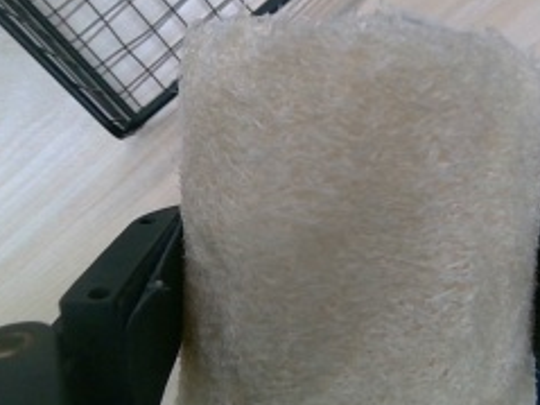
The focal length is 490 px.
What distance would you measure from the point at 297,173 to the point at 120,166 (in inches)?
6.52

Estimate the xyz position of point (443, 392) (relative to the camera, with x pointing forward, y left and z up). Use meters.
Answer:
(0.072, -0.026, -0.029)

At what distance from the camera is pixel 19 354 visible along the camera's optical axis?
6.3 centimetres

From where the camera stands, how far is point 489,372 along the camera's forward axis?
7.4 cm

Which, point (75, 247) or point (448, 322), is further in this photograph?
point (75, 247)

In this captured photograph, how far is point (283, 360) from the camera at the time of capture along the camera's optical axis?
7.4 centimetres

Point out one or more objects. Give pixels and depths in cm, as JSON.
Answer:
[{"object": "roll", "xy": [360, 252], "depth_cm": 7.1}]

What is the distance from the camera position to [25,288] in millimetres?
221

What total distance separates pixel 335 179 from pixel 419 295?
21 mm

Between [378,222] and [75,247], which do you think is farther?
[75,247]

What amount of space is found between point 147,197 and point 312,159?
16.7 centimetres

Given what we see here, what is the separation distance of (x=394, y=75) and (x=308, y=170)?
0.018 metres

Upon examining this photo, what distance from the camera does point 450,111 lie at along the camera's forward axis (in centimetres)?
6.8

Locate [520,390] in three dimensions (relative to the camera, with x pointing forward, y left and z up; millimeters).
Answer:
(78, -42, -31)

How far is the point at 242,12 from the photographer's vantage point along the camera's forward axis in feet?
0.722

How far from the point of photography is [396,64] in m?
0.066

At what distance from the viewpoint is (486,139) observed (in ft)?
0.230
